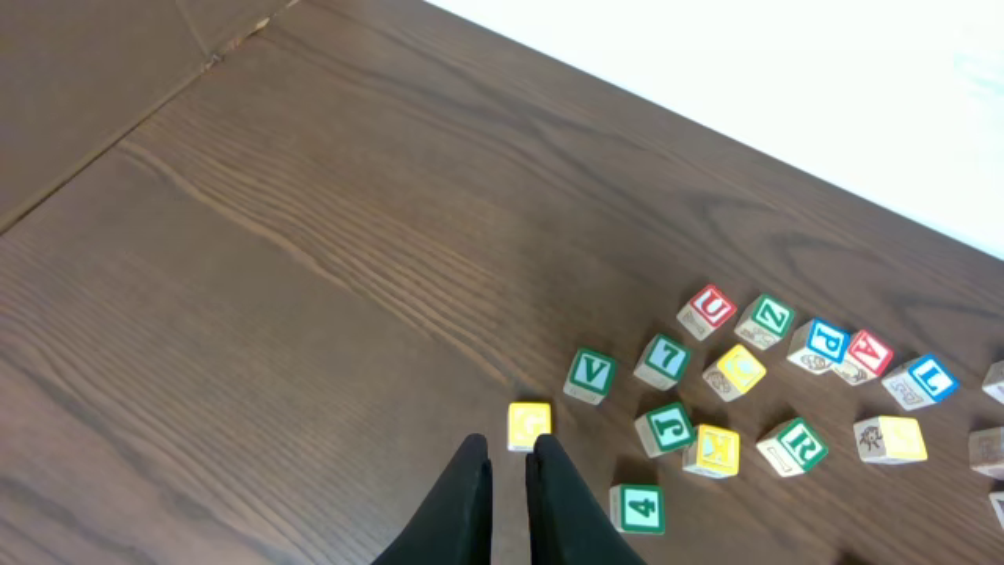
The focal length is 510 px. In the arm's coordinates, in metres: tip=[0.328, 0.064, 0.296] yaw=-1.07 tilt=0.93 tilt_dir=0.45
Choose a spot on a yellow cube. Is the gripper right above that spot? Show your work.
Yellow cube: pixel (527, 413)
Spot straight below the gripper: (471, 522)
Gap right in the image: about 0.037 m
Gap up in the image: about 0.072 m
Image right, in the arm's axes = (cos(yaw), sin(yaw)) = (cos(-1.07), sin(-1.07)) = (0.480, -0.877)
Image up, in the arm's axes = (-sin(yaw), cos(yaw)) = (0.877, 0.480)
Move = gap right * image right + gap up * image up = 0.037 * (0.480, -0.877) + 0.072 * (0.877, 0.480) = (0.081, 0.002) m
Goal = tip + move = (0.328, 0.064) + (0.081, 0.002) = (0.409, 0.066) m
Length of the move = sqrt(0.081^2 + 0.002^2) = 0.081 m
Lined up (within 0.02 m)? 0.081 >= 0.02, so no
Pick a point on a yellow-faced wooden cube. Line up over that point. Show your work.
Yellow-faced wooden cube: pixel (738, 371)
Spot straight below the gripper: (471, 522)
Gap right in the image: about 0.202 m
Gap up in the image: about 0.107 m
Image right, in the arm's axes = (cos(yaw), sin(yaw)) = (cos(-1.07), sin(-1.07)) = (0.480, -0.877)
Image up, in the arm's axes = (-sin(yaw), cos(yaw)) = (0.877, 0.480)
Move = gap right * image right + gap up * image up = 0.202 * (0.480, -0.877) + 0.107 * (0.877, 0.480) = (0.191, -0.126) m
Goal = tip + move = (0.328, 0.064) + (0.191, -0.126) = (0.519, -0.062) m
Length of the move = sqrt(0.191^2 + (-0.126)^2) = 0.229 m
Already lined up (within 0.02 m)? 0.229 >= 0.02, so no
